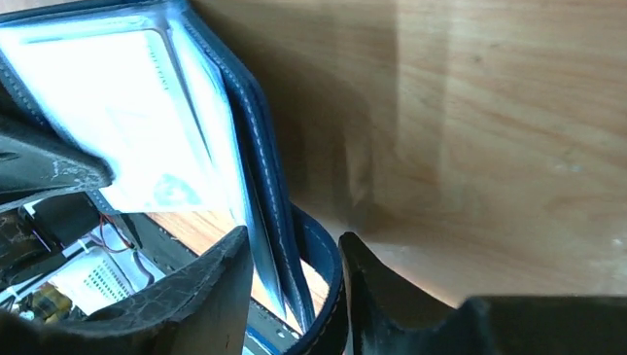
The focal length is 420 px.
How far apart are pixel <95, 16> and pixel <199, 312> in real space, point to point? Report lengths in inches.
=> About 4.1 in
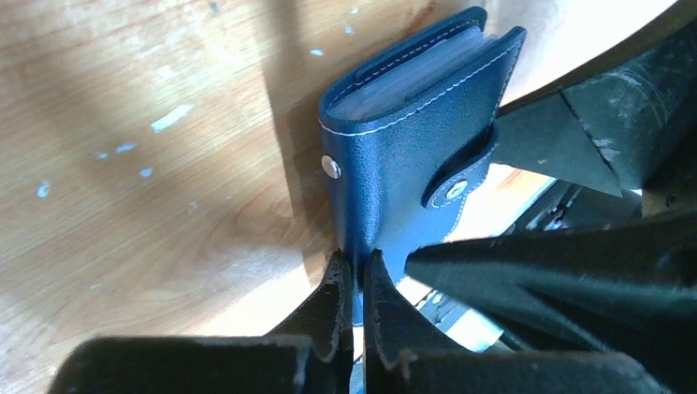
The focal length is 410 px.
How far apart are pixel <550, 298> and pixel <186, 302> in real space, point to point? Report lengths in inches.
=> About 4.1 in
